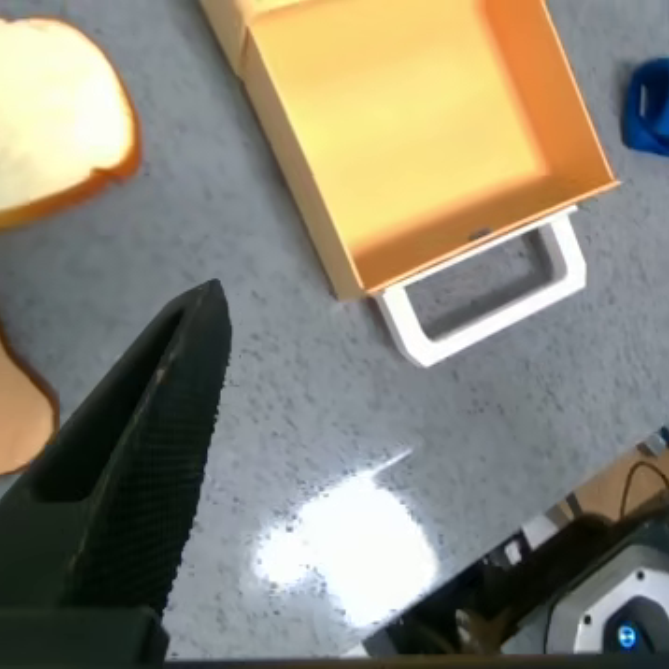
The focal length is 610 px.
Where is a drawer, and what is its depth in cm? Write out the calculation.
Position in the image: (419, 128)
Edge pixels: (292, 192), (569, 65)
Size in pixels = sqrt((569 - 292)^2 + (192 - 65)^2) = 305 px
Physical size: about 20.1 cm
Depth = focal length * physical size / size in pixels = 610 * 20.1 / 305 = 40.2 cm
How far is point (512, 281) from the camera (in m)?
0.438
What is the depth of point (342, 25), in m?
0.395
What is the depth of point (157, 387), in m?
0.086
